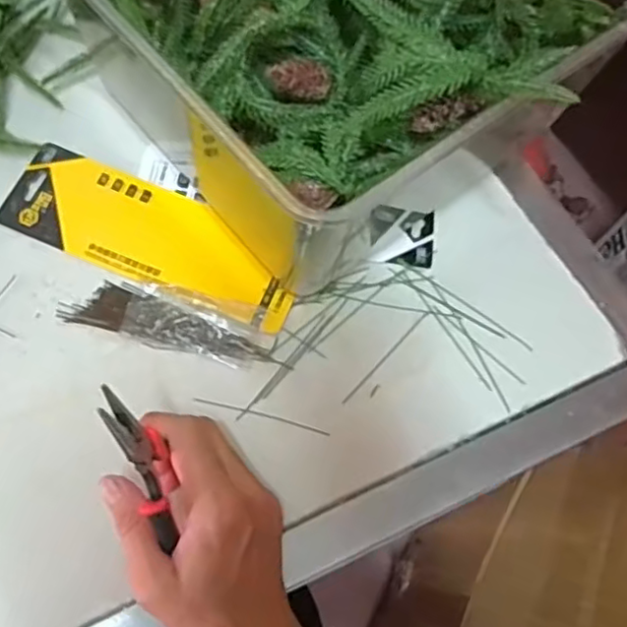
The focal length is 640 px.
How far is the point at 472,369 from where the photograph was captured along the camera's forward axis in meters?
0.441

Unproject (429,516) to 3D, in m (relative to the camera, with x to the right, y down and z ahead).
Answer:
(0.068, 0.120, 0.396)

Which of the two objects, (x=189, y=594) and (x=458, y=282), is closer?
(x=189, y=594)

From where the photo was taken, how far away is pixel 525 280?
1.553 ft

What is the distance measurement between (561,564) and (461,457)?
1.497ft

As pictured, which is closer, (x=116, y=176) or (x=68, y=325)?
(x=68, y=325)

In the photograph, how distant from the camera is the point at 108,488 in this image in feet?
1.070

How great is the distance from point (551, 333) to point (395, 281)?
0.109 meters

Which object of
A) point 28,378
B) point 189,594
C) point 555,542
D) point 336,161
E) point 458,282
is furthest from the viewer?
point 555,542

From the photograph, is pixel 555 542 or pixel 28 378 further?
pixel 555 542

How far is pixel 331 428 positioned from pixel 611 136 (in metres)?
1.108

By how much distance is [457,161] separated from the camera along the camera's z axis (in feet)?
1.639

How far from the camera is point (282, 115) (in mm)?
357

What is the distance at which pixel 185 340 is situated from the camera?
1.373 feet

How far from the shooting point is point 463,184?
494mm

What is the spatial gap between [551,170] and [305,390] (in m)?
1.202

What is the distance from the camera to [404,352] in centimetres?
43.9

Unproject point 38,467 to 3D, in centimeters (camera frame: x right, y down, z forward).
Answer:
(-16.9, 9.5, 38.3)

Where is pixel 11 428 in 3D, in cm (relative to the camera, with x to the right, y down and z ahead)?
(-18.9, 7.2, 38.5)

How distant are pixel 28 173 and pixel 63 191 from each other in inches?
1.25

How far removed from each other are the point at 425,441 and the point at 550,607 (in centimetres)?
46.1

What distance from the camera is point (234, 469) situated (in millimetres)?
341

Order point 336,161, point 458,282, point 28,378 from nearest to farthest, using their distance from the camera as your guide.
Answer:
point 336,161
point 28,378
point 458,282
